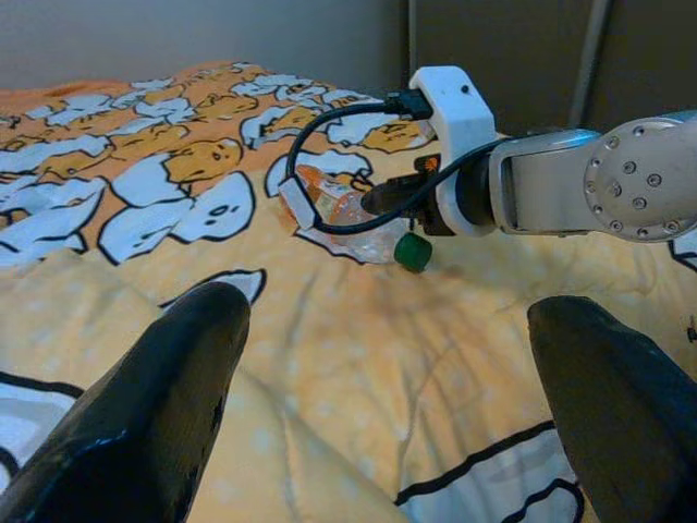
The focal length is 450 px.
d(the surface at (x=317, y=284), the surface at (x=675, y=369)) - 307 millimeters.
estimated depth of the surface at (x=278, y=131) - 659 millimeters.
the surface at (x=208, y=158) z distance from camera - 613 millimeters.
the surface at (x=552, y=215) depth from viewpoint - 242 millimeters.
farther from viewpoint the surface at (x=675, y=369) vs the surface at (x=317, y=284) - The surface at (x=317, y=284).
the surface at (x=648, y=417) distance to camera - 64 millimeters.
